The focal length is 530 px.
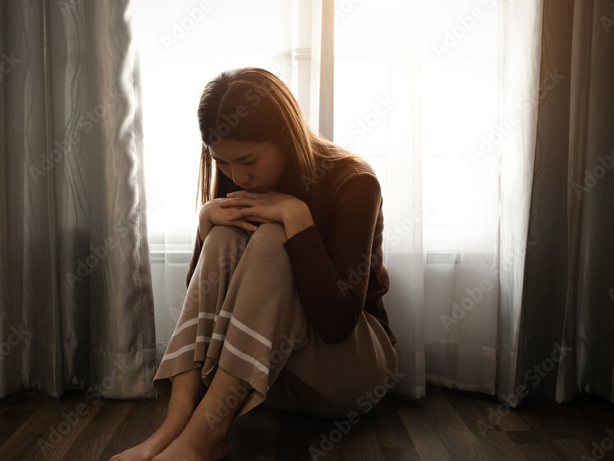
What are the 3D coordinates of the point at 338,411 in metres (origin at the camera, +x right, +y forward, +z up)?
(0.08, 1.37, -0.47)

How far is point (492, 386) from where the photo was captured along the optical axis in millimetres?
1646

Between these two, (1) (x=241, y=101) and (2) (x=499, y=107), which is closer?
(1) (x=241, y=101)

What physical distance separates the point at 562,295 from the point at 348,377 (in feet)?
2.54

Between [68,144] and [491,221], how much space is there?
134 cm

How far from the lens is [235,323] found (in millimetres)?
1137

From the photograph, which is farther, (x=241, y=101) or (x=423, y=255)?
(x=423, y=255)

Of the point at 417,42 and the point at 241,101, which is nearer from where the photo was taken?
the point at 241,101

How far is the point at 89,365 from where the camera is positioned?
5.49 ft

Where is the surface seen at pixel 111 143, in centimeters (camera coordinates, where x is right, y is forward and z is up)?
(-59, 157, 26)

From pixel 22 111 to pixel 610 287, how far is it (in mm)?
1889

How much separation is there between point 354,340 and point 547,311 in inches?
29.6

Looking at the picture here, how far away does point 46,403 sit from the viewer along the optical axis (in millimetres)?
1580

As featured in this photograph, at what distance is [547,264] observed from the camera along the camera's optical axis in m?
1.67

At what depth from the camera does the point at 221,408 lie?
3.69 feet

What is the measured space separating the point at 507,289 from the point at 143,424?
1131 millimetres

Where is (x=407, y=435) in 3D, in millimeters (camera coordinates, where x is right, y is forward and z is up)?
(260, 1378, -530)

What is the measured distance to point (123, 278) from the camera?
1592 mm

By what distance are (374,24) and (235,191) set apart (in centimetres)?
68

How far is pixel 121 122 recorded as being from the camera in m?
1.57

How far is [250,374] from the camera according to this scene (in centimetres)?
112
